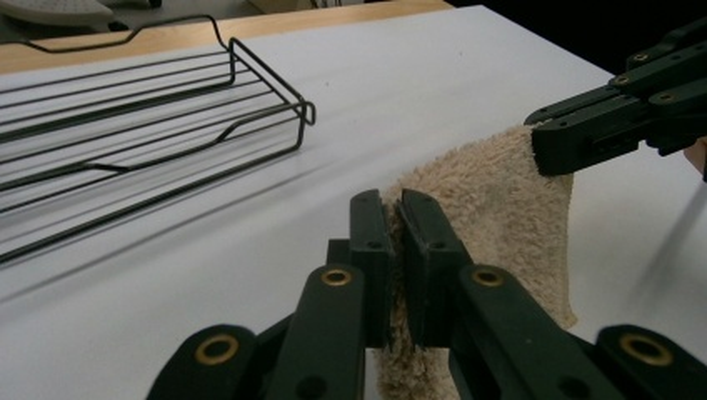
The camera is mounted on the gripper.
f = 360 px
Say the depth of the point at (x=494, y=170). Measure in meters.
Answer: Approx. 0.144 meters.
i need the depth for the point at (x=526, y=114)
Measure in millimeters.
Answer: Approx. 394 millimeters.
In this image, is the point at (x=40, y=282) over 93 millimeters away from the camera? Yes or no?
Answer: Yes.
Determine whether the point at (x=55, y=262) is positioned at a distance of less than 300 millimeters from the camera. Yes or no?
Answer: Yes.
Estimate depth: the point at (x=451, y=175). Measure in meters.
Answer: Approx. 0.137 meters.
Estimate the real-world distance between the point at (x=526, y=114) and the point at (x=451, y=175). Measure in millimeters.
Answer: Approx. 311 millimeters.
